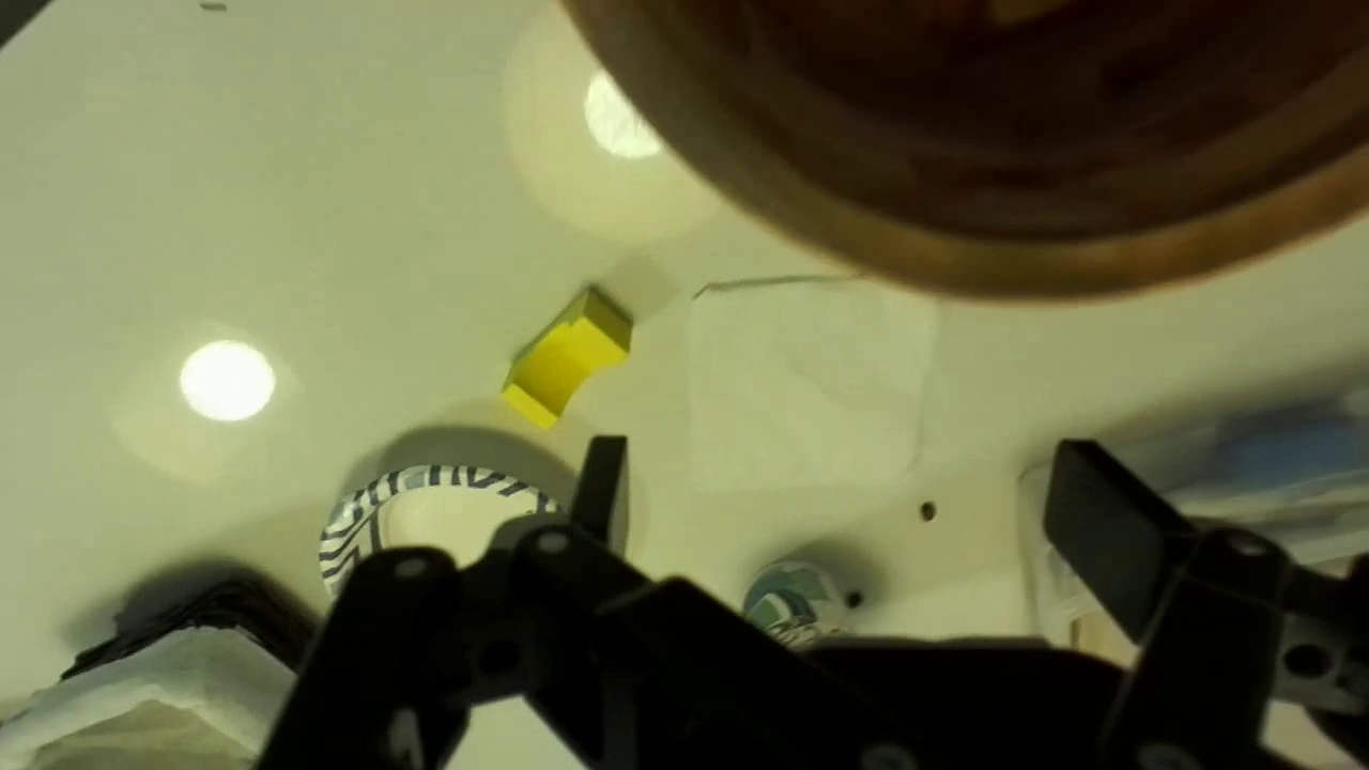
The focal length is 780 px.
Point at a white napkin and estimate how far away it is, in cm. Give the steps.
Pixel: (806, 385)
Opposite edges: (687, 390), (925, 383)
Size in pixels = sqrt((925 - 687)**2 + (390 - 383)**2) = 238 px
Real size ~ 12.4 cm
Depth = focal length * real size / size in pixels = 780 * 12.4 / 238 = 40.6 cm
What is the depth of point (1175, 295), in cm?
38.7
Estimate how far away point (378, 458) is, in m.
0.43
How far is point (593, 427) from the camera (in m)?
0.42
